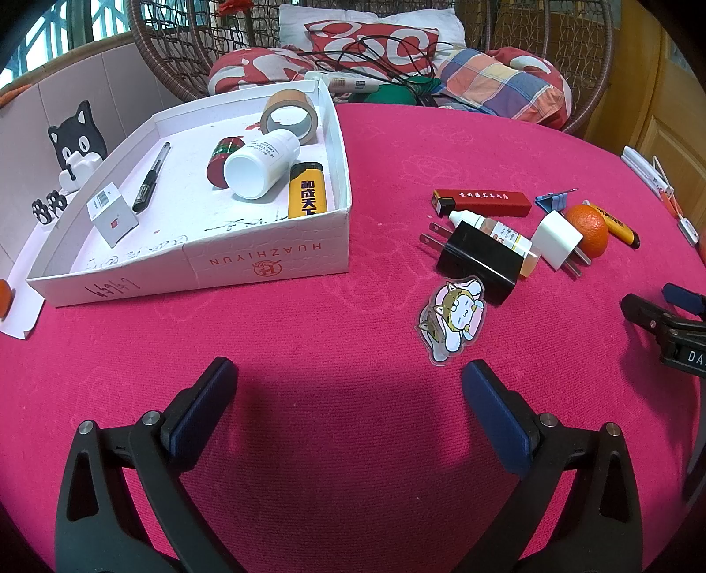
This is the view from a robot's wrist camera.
**Question:** Could you tell me how far apart the white box located at (265,260) and the tape roll located at (289,117) really are? No need to be exact.
**Answer:** 25 centimeters.

**Question:** Say the depth of the dropper bottle located at (499,232). No need to be exact.
**Answer:** 14 centimeters.

**Question:** Which is the far one, the white box located at (265,260) or the yellow lighter located at (306,196)?
**Answer:** The yellow lighter.

**Question:** Tell which is farther away: the tape roll located at (289,117) or the cartoon sticker located at (452,318).
**Answer:** The tape roll.

**Question:** What's the camera depth reading for the red lighter located at (481,202)? No need to be exact.
**Answer:** 16 centimeters.

**Question:** Distance from camera to the pen located at (151,179): does it exceed 30 centimeters?
**Answer:** No.

**Question:** what is distance of the white bottle located at (263,165) to the camera
No need to be exact.
**Answer:** 15 centimeters.

**Question:** Given the small red-and-green can located at (223,152) and the white plug adapter located at (557,240), return the one closer to the camera.
**Answer:** The white plug adapter.

